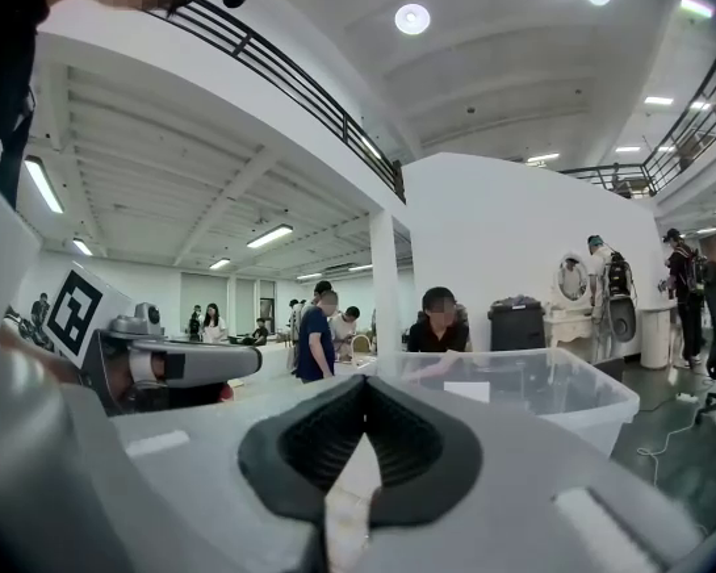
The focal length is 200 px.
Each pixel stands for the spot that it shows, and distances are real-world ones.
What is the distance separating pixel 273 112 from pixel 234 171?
97.9cm

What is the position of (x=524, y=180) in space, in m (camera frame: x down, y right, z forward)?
(-1.589, 2.518, 2.224)

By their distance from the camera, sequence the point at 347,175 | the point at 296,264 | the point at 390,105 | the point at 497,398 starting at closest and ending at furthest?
the point at 497,398 < the point at 347,175 < the point at 390,105 < the point at 296,264

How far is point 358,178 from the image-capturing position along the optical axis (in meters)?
1.999

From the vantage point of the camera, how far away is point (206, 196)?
7.061 ft

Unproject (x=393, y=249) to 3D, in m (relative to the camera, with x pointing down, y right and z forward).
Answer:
(-0.485, 0.459, 2.513)

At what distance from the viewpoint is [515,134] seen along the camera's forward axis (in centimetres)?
397.0

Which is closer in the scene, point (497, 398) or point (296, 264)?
point (497, 398)

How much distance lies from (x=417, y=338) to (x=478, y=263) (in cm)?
189.6

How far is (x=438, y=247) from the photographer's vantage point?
2.910 m

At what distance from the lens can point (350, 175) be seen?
1.886 metres

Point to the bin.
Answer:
(556,388)

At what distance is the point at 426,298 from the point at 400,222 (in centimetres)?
193.8

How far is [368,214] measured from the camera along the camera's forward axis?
3.143 m

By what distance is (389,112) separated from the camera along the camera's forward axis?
3.500 meters

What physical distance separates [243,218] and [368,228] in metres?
2.091

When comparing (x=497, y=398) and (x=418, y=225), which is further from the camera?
(x=418, y=225)

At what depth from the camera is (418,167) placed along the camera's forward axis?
3.198 meters
